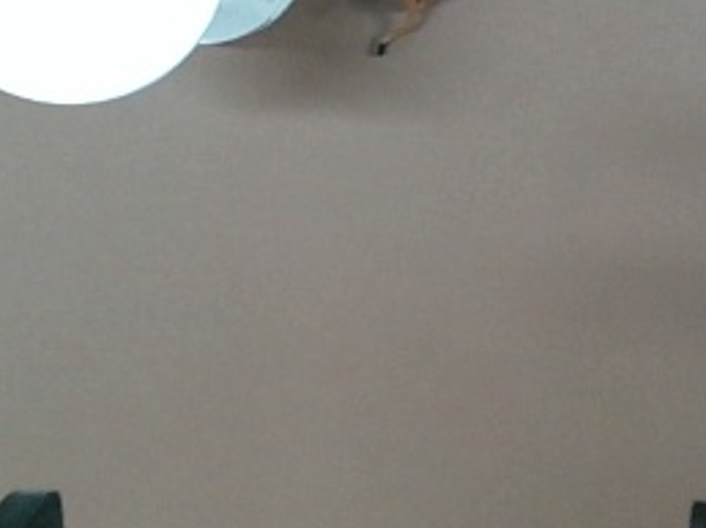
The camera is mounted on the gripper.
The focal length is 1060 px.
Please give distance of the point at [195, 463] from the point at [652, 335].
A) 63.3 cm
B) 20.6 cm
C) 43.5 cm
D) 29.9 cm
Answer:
D
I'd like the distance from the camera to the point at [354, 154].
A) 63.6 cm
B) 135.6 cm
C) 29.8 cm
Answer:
A
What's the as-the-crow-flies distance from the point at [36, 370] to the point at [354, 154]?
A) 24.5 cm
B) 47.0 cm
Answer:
A
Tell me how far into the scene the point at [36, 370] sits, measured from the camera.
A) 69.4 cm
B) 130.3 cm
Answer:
A
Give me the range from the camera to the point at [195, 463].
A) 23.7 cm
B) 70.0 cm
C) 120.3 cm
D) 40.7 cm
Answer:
B
